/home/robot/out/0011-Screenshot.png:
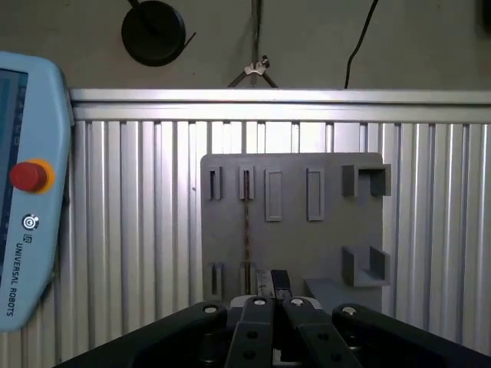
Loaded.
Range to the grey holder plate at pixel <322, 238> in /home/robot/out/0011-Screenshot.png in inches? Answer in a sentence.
I'd estimate 13.6 in.
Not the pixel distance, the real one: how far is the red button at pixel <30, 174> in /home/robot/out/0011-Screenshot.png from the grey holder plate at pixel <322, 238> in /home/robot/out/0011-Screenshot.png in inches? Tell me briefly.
Best guess: 12.3 in.
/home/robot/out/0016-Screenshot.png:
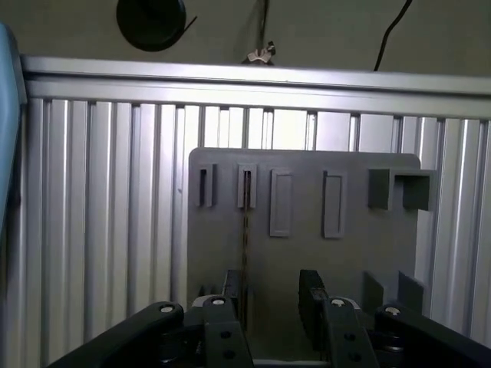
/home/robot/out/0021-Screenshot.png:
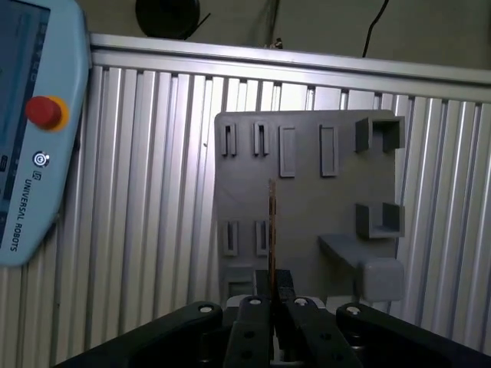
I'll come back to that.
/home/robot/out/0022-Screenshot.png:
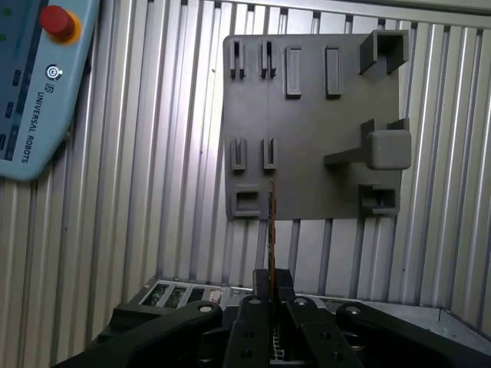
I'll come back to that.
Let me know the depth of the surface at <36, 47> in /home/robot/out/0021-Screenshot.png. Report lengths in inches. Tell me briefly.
12.3 in.
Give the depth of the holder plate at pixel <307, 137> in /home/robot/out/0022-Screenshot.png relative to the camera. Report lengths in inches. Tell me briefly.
Looks like 13.9 in.
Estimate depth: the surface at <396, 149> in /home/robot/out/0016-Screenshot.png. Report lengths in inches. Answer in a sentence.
That's 10.9 in.
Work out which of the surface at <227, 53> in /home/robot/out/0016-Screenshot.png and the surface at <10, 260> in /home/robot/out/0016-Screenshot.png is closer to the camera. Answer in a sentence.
Pretty sure it's the surface at <10, 260> in /home/robot/out/0016-Screenshot.png.
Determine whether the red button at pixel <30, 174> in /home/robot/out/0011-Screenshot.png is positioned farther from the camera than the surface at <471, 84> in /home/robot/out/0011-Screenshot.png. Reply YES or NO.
NO
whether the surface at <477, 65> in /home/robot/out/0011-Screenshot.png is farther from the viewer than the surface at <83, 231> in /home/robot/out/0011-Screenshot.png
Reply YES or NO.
YES
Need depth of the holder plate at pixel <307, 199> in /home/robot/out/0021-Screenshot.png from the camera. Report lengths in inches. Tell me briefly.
Around 13.7 in.
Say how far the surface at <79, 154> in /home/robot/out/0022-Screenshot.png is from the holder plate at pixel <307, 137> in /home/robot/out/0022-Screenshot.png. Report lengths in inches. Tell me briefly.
Roughly 10.6 in.
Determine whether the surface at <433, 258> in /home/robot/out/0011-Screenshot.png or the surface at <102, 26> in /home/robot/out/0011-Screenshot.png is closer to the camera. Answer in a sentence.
The surface at <433, 258> in /home/robot/out/0011-Screenshot.png is closer to the camera.
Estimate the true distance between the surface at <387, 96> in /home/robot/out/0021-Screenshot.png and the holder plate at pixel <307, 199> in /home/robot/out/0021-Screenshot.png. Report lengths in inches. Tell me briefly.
6.0 in or so.
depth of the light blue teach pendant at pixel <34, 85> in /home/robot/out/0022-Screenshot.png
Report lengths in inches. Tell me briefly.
12.6 in from the camera.
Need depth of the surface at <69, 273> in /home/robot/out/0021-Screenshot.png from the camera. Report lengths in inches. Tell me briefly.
Estimated at 14.0 in.
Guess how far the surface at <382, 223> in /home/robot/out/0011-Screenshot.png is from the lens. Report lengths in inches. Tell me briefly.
About 13.6 in from the camera.
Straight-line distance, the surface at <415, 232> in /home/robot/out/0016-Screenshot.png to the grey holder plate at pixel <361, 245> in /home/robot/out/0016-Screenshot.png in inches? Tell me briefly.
Looks like 2.0 in.
